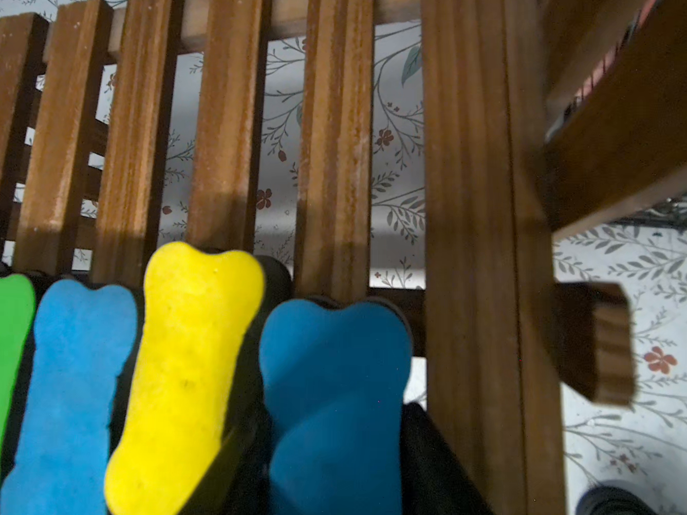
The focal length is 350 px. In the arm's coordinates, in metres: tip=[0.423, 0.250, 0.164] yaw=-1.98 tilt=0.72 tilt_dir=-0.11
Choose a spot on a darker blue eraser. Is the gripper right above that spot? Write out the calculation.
Darker blue eraser: pixel (336, 375)
Where the gripper would land: (339, 420)
Offset right in the picture ≈ 0.004 m
Offset up in the picture ≈ 0.014 m
Picture right, in the arm's axes = (cos(yaw), sin(yaw)) = (cos(-1.98), sin(-1.98)) = (-0.398, -0.917)
Picture up, in the arm's axes = (-sin(yaw), cos(yaw)) = (0.917, -0.398)
Move = offset right · picture right + offset up · picture up = 0.004 · (-0.398, -0.917) + 0.014 · (0.917, -0.398) = (0.011, -0.009) m
New position = tip + move = (0.423, 0.250) + (0.011, -0.009) = (0.434, 0.241) m
Length of the move = √(0.011² + (-0.009)²) = 0.014 m
Lined up (within 0.02 m)? 0.014 < 0.02, so yes
